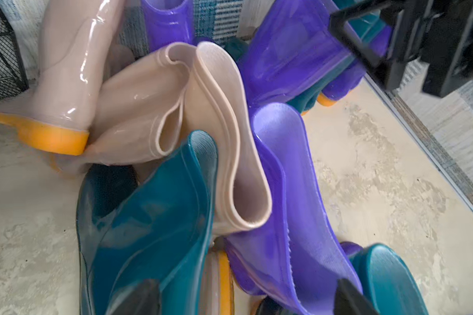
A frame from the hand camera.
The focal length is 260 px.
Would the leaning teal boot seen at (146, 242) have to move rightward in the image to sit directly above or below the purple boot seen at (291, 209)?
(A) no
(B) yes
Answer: B
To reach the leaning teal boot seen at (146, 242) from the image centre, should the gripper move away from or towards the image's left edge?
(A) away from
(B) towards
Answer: B
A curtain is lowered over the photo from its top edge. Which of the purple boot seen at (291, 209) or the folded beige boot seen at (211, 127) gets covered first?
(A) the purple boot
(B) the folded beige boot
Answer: B
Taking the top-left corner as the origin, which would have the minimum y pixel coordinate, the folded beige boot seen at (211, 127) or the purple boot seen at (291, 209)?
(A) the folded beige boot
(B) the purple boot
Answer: A
